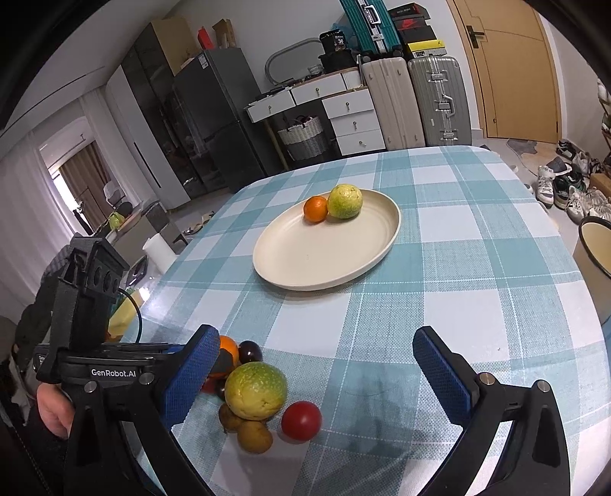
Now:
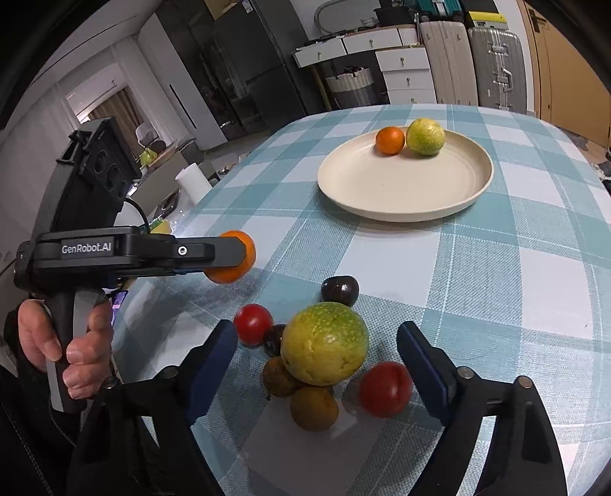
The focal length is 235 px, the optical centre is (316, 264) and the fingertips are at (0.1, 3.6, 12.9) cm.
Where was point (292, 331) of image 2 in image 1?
[228, 384]
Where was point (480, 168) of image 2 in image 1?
[392, 223]
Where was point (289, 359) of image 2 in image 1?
[229, 403]
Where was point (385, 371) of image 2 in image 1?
[296, 408]
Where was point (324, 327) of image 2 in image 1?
[247, 380]
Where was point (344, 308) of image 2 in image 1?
[262, 366]
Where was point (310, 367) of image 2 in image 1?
[242, 407]
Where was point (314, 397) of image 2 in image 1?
[250, 428]
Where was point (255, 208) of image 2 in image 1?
[209, 282]
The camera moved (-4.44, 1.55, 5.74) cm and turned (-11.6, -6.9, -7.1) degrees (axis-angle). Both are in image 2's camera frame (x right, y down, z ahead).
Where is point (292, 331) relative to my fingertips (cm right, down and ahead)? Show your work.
In image 1: (228, 384)
Lens distortion: too large to triangulate
Depth: about 12.1 cm
Right of the camera: about -1.3 cm
Down from the camera: about 3.6 cm
Offset = (right, down, depth) - fingertips = (-1.3, 3.6, 12.1) - (0.1, 3.6, 12.9) = (-1.4, 0.0, -0.8) cm
Between the fingers? yes
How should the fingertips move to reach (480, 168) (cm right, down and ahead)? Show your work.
In image 1: (392, 223)
Lens distortion: too large to triangulate
Depth: about 19.9 cm
Right of the camera: about 18.3 cm
Down from the camera: about -10.7 cm
Offset = (right, down, depth) - fingertips = (18.3, -10.7, 19.9) - (0.1, 3.6, 12.9) = (18.2, -14.3, 7.0) cm
Between the fingers? no
